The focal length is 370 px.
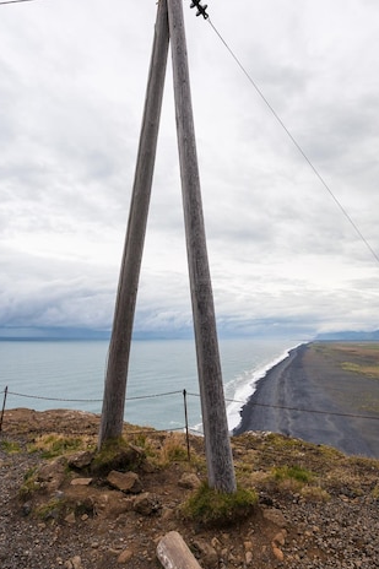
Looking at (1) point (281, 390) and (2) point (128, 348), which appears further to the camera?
(1) point (281, 390)

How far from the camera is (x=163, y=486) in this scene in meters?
7.80

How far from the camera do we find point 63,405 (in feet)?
155

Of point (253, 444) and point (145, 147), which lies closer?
point (145, 147)

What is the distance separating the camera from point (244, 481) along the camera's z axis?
320 inches

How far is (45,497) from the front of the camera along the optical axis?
7.25 metres

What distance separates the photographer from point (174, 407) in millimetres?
41345

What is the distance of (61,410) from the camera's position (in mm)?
20619

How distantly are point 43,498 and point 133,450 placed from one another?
69.0 inches

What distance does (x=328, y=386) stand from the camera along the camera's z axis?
48166mm

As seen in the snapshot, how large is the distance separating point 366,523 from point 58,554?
4806mm

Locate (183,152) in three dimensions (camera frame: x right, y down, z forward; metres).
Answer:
(-0.10, -2.37, 6.45)

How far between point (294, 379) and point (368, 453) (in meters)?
35.0

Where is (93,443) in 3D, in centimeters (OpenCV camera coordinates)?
(-303, 500, 1273)

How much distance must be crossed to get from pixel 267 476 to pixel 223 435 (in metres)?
3.28

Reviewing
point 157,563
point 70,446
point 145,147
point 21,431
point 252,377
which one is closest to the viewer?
point 157,563

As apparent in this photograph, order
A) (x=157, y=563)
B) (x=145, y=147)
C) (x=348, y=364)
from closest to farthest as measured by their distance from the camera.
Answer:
1. (x=157, y=563)
2. (x=145, y=147)
3. (x=348, y=364)

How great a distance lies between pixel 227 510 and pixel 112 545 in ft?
5.52

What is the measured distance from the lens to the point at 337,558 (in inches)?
212

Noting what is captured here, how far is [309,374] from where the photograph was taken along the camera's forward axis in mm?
60928

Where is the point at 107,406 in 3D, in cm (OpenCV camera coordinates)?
(-168, 246, 809)

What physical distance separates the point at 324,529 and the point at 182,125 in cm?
702

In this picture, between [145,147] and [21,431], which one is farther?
[21,431]
